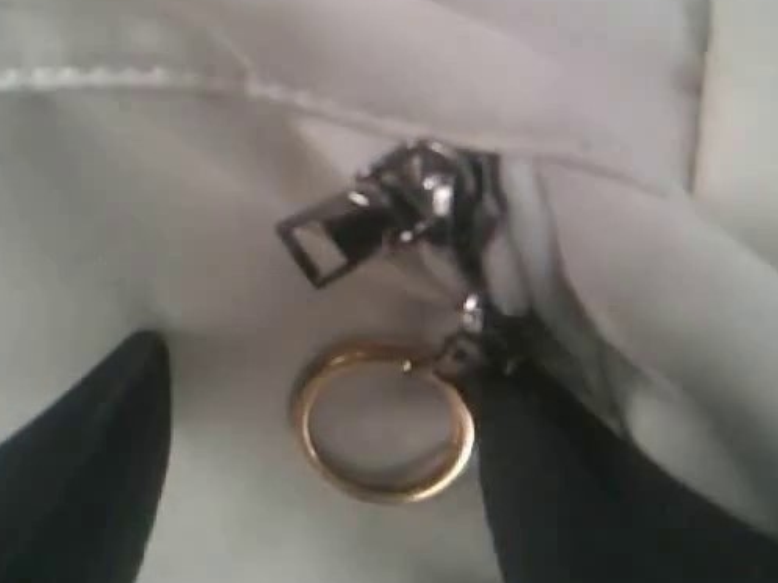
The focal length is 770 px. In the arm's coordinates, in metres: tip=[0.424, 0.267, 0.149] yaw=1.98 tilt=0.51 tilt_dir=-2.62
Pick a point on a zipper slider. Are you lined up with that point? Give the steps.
Zipper slider: at (395, 220)
Where the gripper would land: (326, 401)
Gap right in the picture ≈ 0.009 m
Gap up in the picture ≈ 0.026 m
Picture right, in the arm's axes = (cos(yaw), sin(yaw)) = (cos(1.98), sin(1.98)) = (-0.398, 0.917)
Picture up, in the arm's axes = (-sin(yaw), cos(yaw)) = (-0.917, -0.398)
Move = gap right * picture right + gap up * picture up = 0.009 * (-0.398, 0.917) + 0.026 * (-0.917, -0.398) = (-0.027, -0.002) m
Goal = tip + move = (0.424, 0.267) + (-0.027, -0.002) = (0.397, 0.265) m
Distance to move = sqrt((-0.027)^2 + (-0.002)^2) = 0.027 m
Lined up (within 0.02 m)? 0.027 >= 0.02, so no
